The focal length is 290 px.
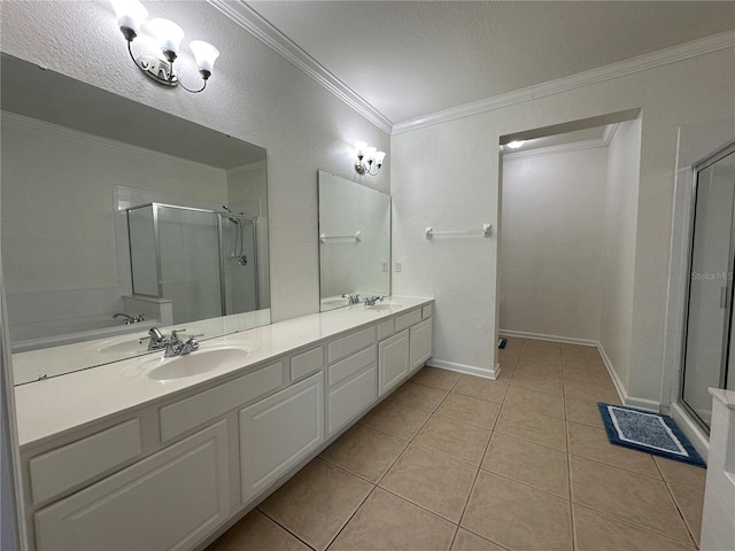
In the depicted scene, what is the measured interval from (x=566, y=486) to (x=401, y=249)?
2.29m

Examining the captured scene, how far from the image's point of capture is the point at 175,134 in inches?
57.7

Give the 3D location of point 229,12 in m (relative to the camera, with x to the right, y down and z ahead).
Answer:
(-0.78, -1.48, 1.63)

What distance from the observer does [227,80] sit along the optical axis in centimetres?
166

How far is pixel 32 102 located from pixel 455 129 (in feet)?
9.32

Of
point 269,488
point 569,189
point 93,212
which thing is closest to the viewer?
point 93,212

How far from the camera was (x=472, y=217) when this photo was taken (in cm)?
278

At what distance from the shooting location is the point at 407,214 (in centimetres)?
315

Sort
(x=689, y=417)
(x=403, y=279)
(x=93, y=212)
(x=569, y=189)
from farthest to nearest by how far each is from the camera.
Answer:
(x=569, y=189), (x=403, y=279), (x=689, y=417), (x=93, y=212)

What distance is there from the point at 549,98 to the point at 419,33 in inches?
51.7

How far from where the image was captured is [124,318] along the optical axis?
1.33 metres

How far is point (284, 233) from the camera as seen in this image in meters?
2.02

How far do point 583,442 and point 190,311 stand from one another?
8.35 feet

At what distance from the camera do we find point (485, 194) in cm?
271

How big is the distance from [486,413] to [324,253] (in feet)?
5.84

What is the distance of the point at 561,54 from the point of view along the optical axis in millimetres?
2053

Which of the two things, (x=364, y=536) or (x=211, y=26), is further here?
(x=211, y=26)

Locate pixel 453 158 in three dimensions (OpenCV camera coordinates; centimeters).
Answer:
(84, -115, 285)

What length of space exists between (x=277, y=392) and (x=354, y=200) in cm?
185

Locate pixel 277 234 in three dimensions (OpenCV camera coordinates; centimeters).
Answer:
(-61, -28, 198)

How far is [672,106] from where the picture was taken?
206 cm

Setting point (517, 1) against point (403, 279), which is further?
point (403, 279)
